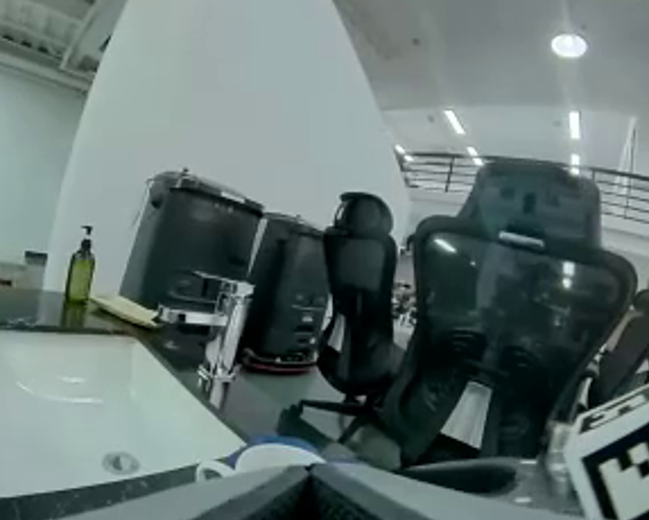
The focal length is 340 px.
Need depth of the soap bottle at 82,270 from the camera. (Unit: m)

0.708

Taking depth into account, what's the distance between the spot at 93,215 and the spot at 55,258 in m?

0.218

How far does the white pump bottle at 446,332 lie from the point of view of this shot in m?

not found

Give me the depth of the spot at 265,55. (Unit: m)

2.373

